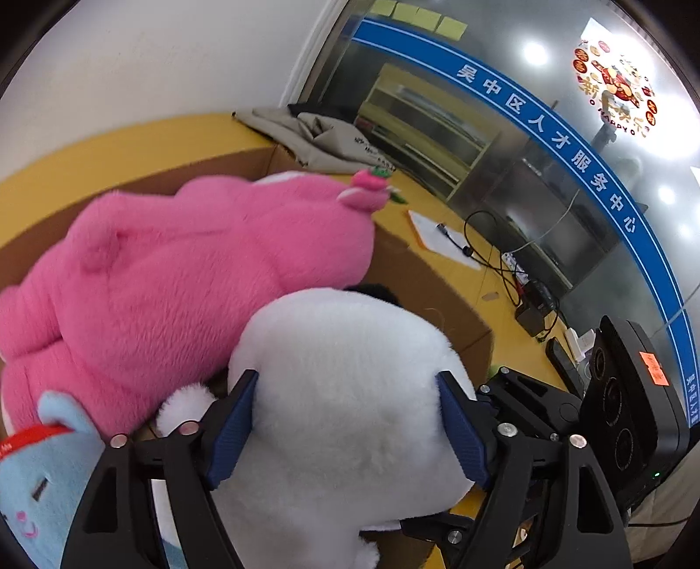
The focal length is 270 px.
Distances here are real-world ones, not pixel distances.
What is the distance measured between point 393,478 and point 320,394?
0.048 metres

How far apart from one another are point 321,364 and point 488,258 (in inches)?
25.52

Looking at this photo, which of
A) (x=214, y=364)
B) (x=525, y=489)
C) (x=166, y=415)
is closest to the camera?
(x=525, y=489)

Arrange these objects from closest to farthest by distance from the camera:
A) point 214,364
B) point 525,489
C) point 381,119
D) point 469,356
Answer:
point 525,489
point 214,364
point 469,356
point 381,119

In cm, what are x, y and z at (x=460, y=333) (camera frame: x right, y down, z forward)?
(12.7, 3.5, 27.1)

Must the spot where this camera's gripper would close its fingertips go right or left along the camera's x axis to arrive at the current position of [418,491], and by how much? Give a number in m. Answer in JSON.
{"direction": "right", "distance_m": 0.033}

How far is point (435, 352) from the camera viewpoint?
0.113 metres

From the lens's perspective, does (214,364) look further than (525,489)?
Yes

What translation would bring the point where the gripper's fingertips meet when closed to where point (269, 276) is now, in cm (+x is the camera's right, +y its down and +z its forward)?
(-4.7, -5.1, 3.6)

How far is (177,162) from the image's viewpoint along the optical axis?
34.3 centimetres

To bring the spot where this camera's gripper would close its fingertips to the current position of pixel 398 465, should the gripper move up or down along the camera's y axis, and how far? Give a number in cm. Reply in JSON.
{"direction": "down", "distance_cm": 3.2}

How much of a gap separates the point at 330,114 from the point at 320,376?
0.793 m

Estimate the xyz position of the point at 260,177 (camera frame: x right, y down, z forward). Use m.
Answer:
(-0.110, -0.164, 0.313)

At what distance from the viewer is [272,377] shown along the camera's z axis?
0.104 metres

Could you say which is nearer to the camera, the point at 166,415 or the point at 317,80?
the point at 166,415

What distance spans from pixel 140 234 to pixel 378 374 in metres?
0.141

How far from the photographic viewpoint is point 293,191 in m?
0.187

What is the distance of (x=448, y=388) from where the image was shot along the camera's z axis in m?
0.098

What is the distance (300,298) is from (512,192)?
762 millimetres

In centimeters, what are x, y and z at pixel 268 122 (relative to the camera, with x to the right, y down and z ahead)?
(-17.9, -42.4, 51.4)

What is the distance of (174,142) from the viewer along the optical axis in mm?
379

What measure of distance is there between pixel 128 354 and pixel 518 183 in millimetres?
850

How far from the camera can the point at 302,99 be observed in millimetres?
717

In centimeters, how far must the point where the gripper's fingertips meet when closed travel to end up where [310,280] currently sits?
8.0

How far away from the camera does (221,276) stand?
137 mm

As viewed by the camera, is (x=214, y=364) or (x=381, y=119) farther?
(x=381, y=119)

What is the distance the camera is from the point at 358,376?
0.329 ft
